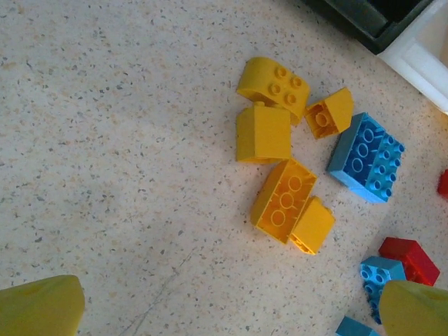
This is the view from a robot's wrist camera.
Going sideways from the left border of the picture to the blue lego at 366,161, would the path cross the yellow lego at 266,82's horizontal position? yes
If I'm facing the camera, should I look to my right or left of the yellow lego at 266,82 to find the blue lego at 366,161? left
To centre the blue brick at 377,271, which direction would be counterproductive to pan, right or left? left
